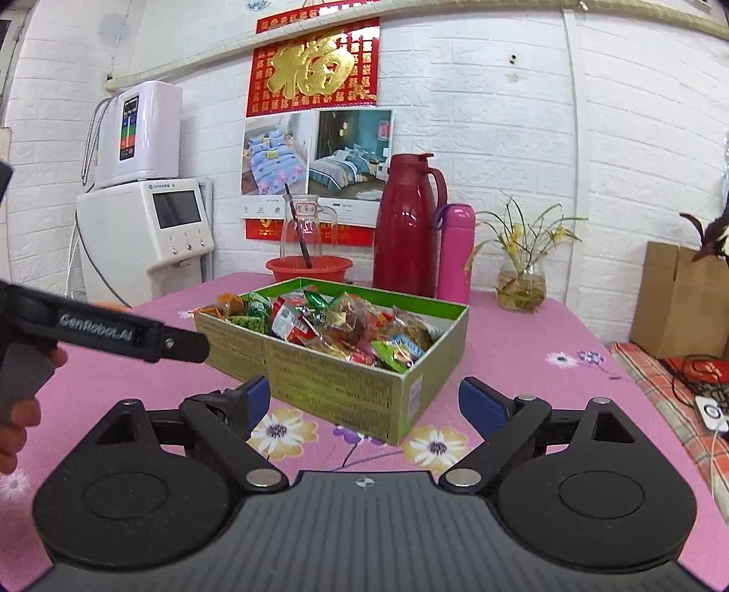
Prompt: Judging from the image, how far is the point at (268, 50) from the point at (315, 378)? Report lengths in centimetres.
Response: 90.7

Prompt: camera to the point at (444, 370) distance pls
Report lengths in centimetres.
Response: 35.4

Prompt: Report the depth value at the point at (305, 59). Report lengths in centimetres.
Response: 71.7

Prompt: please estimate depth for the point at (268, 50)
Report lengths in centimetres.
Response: 73.3

